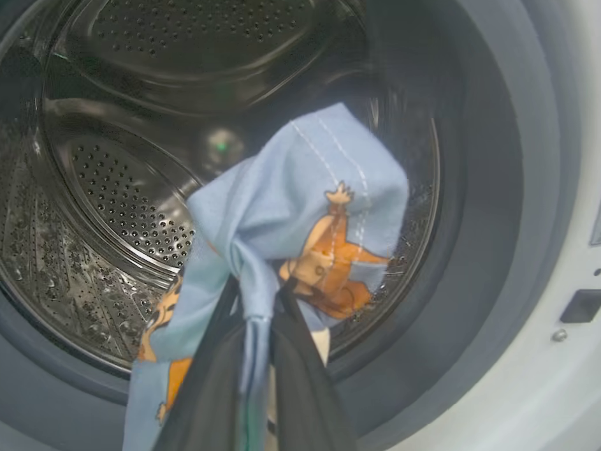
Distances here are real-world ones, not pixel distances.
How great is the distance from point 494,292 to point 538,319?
5.2 cm

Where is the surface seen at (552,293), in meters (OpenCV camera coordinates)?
(0.141, 0.038, 0.189)

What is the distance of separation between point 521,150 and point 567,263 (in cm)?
8.6

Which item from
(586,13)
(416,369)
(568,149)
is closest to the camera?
(586,13)

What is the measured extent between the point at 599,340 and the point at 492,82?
0.598 feet

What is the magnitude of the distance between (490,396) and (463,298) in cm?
9.3

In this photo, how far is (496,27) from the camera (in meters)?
0.11

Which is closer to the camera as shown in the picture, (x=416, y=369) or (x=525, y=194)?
(x=525, y=194)

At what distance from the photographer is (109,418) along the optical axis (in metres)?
0.21

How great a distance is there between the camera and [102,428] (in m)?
0.20

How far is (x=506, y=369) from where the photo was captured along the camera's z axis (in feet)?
0.70

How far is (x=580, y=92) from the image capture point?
0.430 feet

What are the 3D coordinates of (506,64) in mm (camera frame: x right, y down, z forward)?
(72, -56, 113)

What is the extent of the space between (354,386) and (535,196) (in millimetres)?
166

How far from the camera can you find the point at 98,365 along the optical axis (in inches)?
9.71

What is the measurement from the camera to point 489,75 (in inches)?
4.72

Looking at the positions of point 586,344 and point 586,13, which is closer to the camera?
point 586,13

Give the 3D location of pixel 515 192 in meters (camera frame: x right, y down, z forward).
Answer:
(0.093, -0.015, 0.145)

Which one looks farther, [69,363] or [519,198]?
[69,363]

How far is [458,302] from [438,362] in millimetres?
38

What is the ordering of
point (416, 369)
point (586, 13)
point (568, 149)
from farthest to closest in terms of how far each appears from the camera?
point (416, 369), point (568, 149), point (586, 13)

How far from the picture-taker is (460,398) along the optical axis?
216 mm

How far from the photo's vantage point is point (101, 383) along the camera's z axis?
0.23m
